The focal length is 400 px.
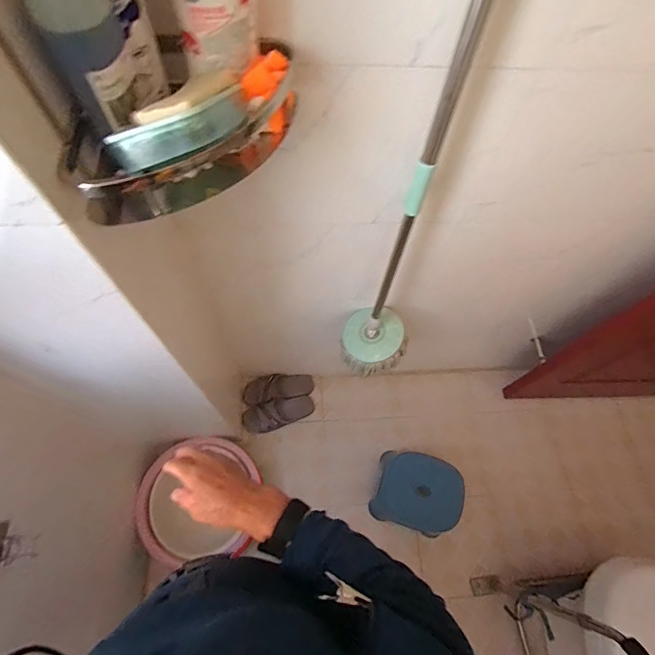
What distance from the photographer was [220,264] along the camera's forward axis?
2.959ft

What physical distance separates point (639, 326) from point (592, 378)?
0.36 meters

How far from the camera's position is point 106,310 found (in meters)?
0.81

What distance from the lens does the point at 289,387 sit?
1.52 m

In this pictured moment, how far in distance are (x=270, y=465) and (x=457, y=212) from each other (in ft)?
3.59

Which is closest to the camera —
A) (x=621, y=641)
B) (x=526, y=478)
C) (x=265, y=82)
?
(x=265, y=82)

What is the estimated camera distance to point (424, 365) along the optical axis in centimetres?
164.3

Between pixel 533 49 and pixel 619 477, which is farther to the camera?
pixel 619 477

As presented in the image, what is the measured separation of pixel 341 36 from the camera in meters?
0.48

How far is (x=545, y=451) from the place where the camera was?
1.47 meters

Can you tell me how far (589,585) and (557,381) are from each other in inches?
24.04

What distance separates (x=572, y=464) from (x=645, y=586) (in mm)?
410

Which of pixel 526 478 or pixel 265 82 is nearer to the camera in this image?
pixel 265 82

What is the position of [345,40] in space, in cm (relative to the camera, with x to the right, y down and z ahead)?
(2.2, -34.9, 48.2)

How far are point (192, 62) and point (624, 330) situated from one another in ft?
4.05

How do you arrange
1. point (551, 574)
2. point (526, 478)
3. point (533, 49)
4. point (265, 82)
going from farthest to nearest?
1. point (526, 478)
2. point (551, 574)
3. point (533, 49)
4. point (265, 82)

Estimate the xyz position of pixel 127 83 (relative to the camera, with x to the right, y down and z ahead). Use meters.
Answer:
(-0.183, -0.223, 0.362)

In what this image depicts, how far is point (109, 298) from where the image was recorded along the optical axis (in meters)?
0.81

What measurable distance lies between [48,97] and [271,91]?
0.687ft

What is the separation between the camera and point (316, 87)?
519 mm

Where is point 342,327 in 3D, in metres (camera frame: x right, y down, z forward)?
(0.040, -0.001, 1.090)

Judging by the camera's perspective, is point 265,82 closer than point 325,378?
Yes

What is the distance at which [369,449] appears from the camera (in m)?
1.49
